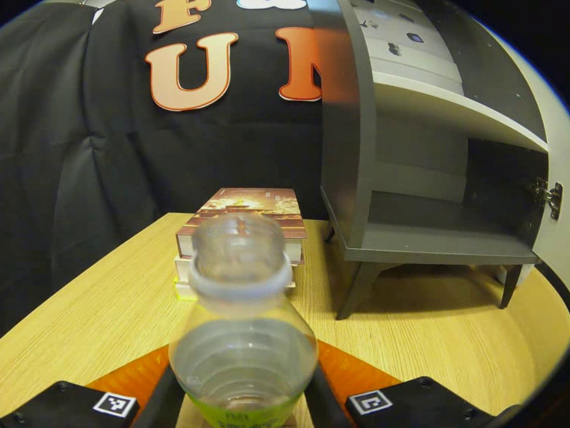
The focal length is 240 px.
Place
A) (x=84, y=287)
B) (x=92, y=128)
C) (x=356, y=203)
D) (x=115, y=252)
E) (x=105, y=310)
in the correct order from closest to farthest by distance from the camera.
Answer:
(x=356, y=203) → (x=105, y=310) → (x=84, y=287) → (x=115, y=252) → (x=92, y=128)

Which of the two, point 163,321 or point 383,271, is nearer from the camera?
point 163,321

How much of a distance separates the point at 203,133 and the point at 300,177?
32.6 cm

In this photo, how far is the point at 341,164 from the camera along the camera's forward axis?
309 mm

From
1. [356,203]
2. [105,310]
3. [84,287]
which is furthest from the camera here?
[84,287]

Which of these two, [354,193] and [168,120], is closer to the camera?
[354,193]

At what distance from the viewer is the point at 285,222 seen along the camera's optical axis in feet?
1.146

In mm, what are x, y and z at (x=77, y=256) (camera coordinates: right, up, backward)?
(-684, -146, -562)

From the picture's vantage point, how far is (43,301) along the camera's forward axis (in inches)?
16.02

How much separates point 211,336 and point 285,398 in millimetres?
50

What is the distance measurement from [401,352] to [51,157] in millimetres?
994

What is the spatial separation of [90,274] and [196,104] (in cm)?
60.2

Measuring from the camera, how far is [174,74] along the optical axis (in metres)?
0.582

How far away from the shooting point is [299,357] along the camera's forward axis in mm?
92

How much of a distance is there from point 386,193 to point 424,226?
17.1 cm

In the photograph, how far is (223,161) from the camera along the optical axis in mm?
684

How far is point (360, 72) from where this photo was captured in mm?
182

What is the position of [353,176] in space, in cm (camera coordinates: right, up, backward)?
(7.3, 4.5, -24.1)

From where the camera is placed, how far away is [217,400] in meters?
0.071

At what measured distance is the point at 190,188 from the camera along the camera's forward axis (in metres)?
0.733

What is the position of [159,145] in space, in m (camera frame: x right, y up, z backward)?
(-0.401, 0.268, -0.683)

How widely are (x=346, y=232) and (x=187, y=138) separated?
2.030 feet

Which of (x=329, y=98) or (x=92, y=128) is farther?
(x=92, y=128)
